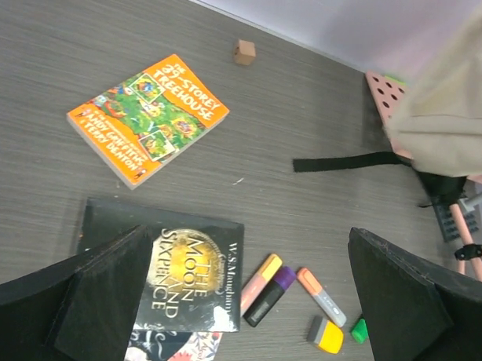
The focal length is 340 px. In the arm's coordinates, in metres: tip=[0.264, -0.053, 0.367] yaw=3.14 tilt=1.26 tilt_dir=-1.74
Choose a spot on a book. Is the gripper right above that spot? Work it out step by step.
Book: pixel (151, 115)
Where the gripper would land: (130, 283)
Gap right in the image ≈ -0.003 m
Gap up in the image ≈ 0.236 m
Image right, in the arm's axes = (cos(yaw), sin(yaw)) = (cos(3.14), sin(3.14)) = (-1.000, 0.002)
Image up, in the arm's axes = (-sin(yaw), cos(yaw)) = (-0.002, -1.000)
Move = gap right · image right + gap up · image up = -0.003 · (-1.000, 0.002) + 0.236 · (-0.002, -1.000) = (0.003, -0.236) m
New position = tip + move = (0.264, -0.053) + (0.003, -0.236) = (0.267, -0.289) m
Distance to move = √(0.003² + (-0.236)²) = 0.236 m
Lined up (within 0.02 m)? 0.236 ≥ 0.02, so no
